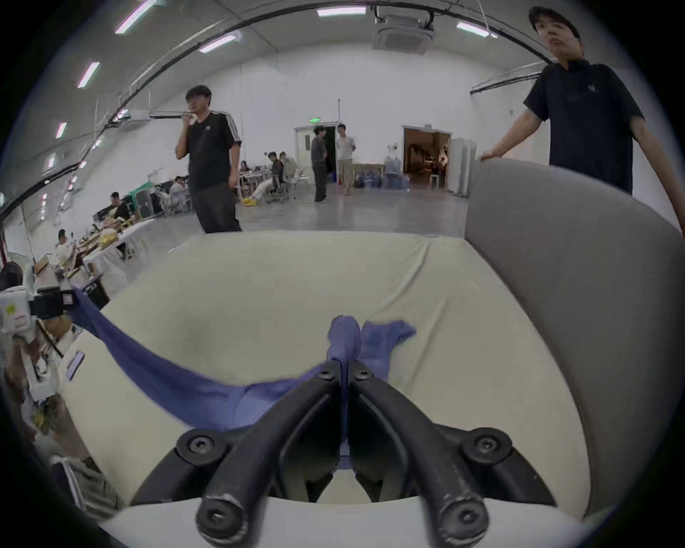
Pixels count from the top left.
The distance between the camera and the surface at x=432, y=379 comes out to 1.3 feet.
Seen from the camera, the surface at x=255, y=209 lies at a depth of 13.1 feet.
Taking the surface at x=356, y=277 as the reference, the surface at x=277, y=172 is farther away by 10.8 feet.
